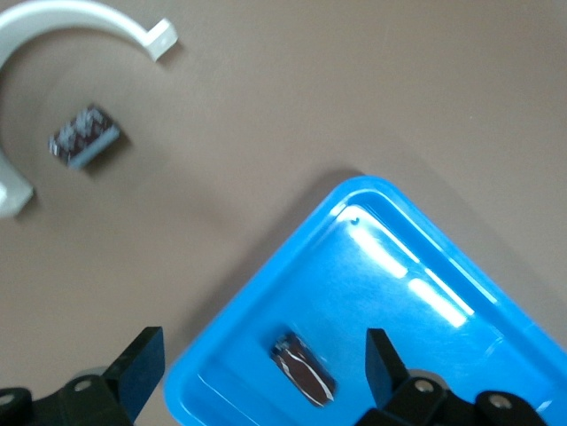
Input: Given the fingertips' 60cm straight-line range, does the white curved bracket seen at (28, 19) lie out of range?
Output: no
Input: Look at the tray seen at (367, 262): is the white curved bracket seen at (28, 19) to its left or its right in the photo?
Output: left
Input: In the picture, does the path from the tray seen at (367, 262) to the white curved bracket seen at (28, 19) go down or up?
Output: up
